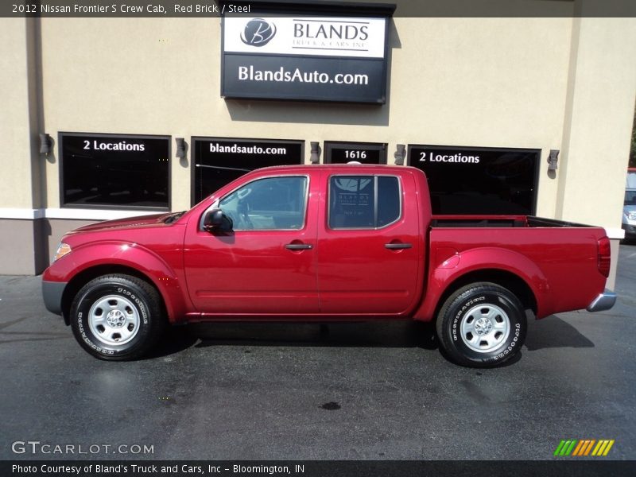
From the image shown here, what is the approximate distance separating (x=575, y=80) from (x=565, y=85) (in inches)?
12.9

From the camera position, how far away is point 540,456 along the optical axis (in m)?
3.48

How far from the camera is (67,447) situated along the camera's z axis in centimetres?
346

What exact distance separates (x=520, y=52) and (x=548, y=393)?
6235 mm

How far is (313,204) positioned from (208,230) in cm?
101

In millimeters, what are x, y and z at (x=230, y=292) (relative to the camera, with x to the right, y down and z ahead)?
(-835, 517, 4914)

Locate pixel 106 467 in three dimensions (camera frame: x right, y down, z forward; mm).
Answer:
(-1336, 1447, 3273)

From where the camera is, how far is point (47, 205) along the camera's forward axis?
893 centimetres

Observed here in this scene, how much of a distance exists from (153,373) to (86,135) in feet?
18.4

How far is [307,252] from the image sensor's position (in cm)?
483

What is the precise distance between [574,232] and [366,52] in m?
4.93

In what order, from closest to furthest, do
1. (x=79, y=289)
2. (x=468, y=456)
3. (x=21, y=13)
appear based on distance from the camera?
(x=468, y=456) < (x=79, y=289) < (x=21, y=13)

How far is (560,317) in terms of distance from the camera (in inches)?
277

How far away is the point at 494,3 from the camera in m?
8.59

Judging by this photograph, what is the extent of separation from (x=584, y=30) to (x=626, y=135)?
1831 millimetres

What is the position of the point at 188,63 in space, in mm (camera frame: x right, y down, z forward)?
(-2162, -2915, 8602)

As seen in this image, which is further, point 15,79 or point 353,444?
point 15,79

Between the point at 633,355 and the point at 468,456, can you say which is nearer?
the point at 468,456

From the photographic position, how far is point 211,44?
8.59 m

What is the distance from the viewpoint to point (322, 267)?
15.9 feet

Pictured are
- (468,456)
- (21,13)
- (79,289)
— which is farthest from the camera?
(21,13)

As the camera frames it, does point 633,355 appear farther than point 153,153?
No

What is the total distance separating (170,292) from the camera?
16.1 feet
